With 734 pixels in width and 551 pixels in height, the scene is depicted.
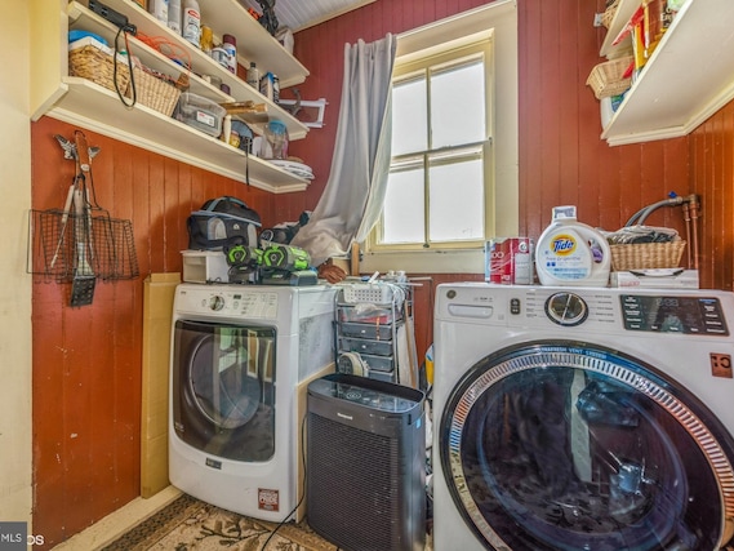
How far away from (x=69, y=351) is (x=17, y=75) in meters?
0.99

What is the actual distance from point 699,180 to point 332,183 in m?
1.66

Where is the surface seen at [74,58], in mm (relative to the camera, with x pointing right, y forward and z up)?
(-1007, 1060, 743)

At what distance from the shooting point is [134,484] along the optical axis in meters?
1.37

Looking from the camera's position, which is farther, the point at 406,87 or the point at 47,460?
the point at 406,87

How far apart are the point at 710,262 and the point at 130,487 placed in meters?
2.49

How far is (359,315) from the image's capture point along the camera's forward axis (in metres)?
1.51

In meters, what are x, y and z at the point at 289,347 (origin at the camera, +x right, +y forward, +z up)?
(-0.29, 1.19, -0.27)

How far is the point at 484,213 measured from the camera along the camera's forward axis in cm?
183

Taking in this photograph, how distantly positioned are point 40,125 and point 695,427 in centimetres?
207

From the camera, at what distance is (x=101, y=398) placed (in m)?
1.27

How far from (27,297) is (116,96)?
2.53 feet

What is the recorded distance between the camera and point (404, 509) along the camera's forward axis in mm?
1010

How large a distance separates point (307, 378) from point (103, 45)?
1.39m

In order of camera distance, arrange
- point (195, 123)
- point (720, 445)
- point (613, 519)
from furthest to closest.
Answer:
1. point (195, 123)
2. point (613, 519)
3. point (720, 445)

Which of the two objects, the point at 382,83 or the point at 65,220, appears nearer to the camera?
the point at 65,220

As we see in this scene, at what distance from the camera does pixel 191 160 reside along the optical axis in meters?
1.66

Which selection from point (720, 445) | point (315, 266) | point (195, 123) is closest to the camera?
point (720, 445)

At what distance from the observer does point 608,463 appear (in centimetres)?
80

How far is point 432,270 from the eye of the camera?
1.83 metres

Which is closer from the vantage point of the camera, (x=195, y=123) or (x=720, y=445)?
(x=720, y=445)

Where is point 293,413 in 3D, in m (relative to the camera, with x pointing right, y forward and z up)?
(-0.28, 1.20, -0.52)

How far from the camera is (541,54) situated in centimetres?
167
